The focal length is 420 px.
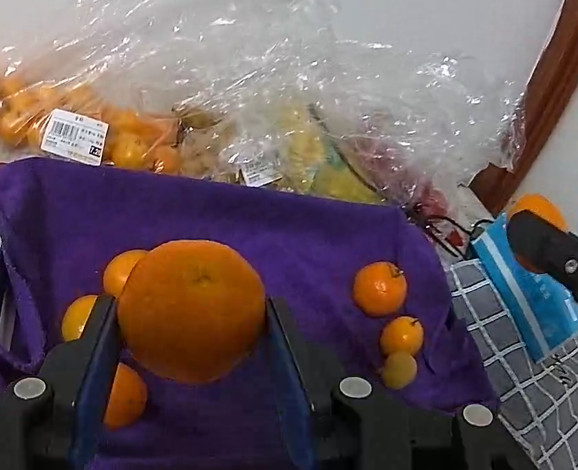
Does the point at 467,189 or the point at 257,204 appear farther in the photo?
the point at 467,189

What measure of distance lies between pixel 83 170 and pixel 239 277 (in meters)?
0.208

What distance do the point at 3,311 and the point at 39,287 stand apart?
1.08 inches

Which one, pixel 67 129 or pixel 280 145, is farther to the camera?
pixel 280 145

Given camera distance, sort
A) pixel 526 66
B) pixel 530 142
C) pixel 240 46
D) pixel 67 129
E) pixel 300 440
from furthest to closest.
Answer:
pixel 530 142, pixel 526 66, pixel 240 46, pixel 67 129, pixel 300 440

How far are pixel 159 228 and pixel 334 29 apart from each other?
294 millimetres

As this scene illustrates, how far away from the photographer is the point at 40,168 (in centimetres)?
24.9

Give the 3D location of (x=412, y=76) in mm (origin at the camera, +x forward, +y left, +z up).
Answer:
(322, -107, 125)

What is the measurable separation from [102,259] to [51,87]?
154mm

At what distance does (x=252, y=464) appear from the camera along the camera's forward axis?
179mm

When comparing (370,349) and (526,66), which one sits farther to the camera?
(526,66)

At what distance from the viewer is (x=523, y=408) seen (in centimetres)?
31.7

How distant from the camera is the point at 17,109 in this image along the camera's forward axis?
11.34 inches

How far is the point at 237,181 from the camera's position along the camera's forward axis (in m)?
0.346

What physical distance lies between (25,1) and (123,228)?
24.2 cm

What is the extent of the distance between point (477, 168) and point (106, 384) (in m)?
0.698

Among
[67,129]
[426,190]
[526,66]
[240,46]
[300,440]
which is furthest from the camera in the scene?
[526,66]

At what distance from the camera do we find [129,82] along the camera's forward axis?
12.34 inches

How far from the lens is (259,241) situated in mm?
335

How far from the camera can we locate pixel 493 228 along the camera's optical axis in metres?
0.431

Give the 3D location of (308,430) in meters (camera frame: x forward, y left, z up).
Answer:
(0.075, -0.005, -0.037)

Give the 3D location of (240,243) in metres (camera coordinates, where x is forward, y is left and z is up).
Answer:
(0.326, 0.037, -0.006)

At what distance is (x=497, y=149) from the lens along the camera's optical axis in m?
0.501
